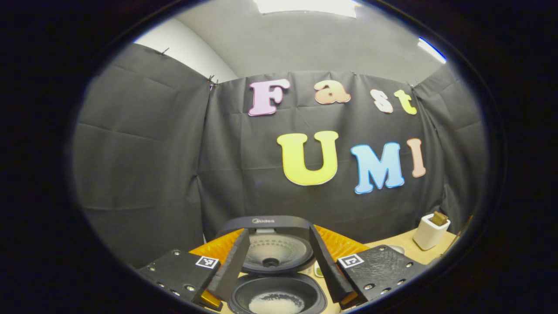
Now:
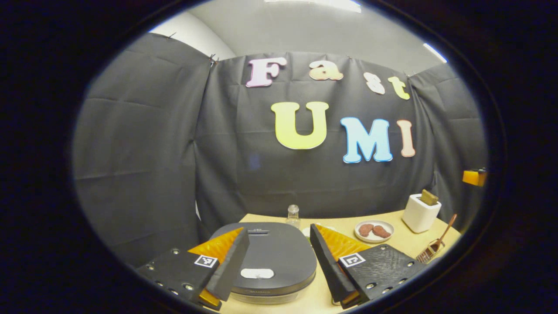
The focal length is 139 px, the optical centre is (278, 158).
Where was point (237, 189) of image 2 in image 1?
hidden
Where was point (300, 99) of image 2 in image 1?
[307, 128]
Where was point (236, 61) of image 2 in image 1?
[236, 84]
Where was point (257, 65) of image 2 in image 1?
[259, 89]
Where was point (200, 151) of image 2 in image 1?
[205, 188]
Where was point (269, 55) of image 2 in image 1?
[270, 76]
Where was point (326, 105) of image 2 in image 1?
[335, 135]
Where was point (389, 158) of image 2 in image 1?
[401, 182]
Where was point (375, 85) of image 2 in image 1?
[383, 103]
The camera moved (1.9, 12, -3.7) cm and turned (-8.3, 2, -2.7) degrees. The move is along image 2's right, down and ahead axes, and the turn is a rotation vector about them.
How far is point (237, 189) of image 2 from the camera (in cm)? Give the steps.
In image 1: hidden, so can't triangulate
Estimated depth ≈ 83.7 cm
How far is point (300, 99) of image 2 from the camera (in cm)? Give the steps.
In image 1: (307, 128)
Lens distortion: too large to triangulate
Estimated depth ≈ 81.2 cm
